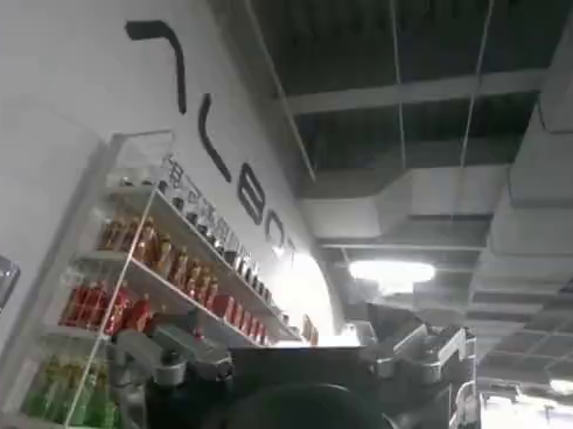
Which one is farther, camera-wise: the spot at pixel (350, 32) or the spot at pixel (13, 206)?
the spot at pixel (350, 32)
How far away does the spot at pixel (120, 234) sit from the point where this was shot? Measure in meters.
1.69 metres
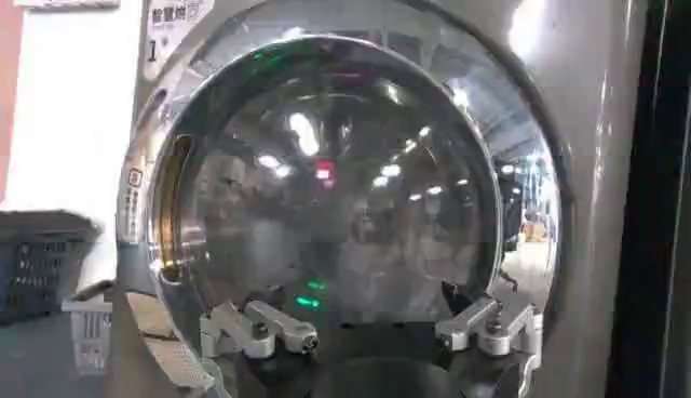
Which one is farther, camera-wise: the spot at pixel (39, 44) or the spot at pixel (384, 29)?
the spot at pixel (39, 44)
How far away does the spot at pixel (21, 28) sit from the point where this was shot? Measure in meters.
1.72 metres
